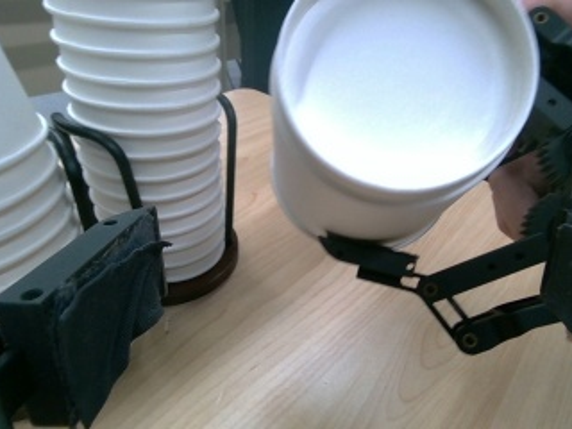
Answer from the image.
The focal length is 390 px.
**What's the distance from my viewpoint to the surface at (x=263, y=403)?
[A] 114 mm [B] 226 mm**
B

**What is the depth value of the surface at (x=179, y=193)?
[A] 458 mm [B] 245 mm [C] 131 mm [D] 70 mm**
B

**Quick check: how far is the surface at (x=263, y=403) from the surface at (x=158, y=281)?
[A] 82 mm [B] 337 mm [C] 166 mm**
C

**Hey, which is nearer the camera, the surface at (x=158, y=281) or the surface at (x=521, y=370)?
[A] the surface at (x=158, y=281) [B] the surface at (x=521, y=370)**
A

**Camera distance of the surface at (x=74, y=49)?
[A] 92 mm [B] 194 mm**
B

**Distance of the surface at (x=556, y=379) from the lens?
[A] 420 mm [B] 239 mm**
B

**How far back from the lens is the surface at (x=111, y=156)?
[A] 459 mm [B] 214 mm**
B

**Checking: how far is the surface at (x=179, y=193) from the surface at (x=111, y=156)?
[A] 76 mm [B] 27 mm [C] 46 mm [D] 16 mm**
C

